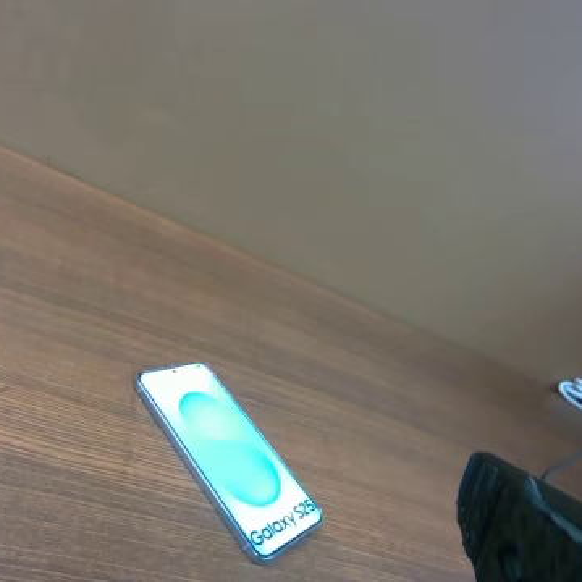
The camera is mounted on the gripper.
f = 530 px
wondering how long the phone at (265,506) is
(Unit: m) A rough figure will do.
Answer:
Looks like 0.15 metres.
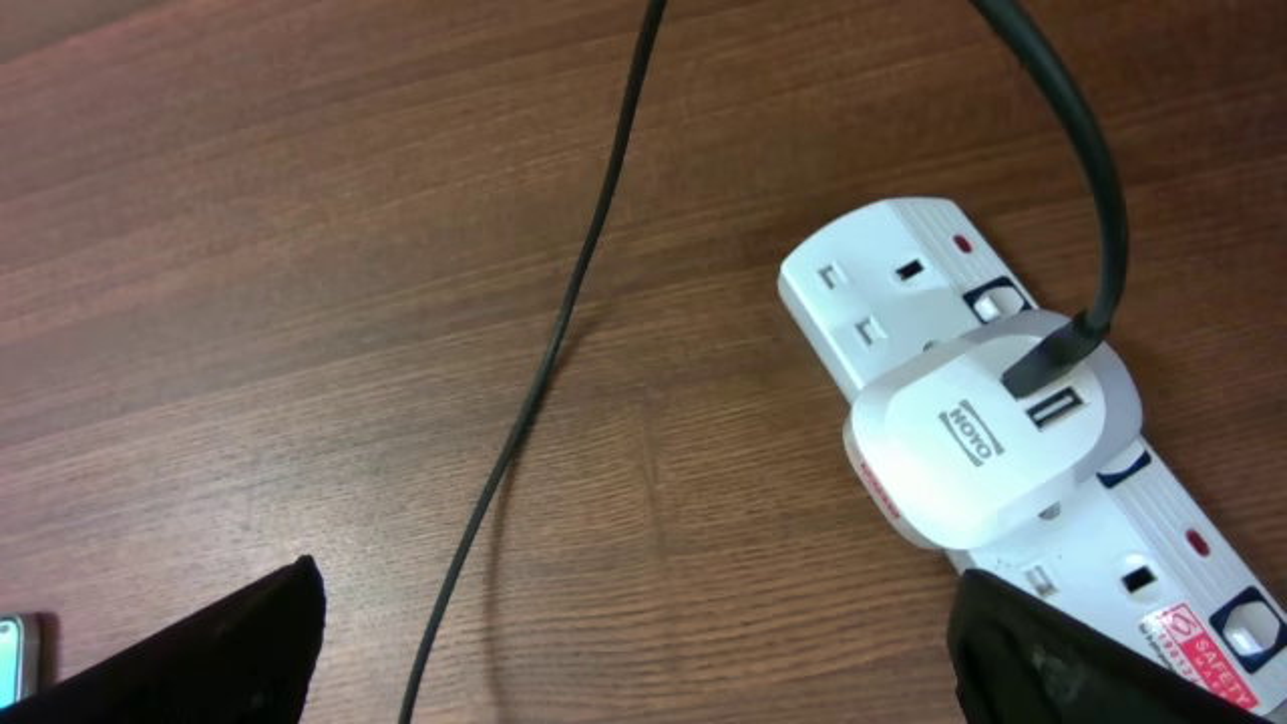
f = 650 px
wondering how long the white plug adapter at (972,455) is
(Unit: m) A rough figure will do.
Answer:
Looks like 0.07 metres.
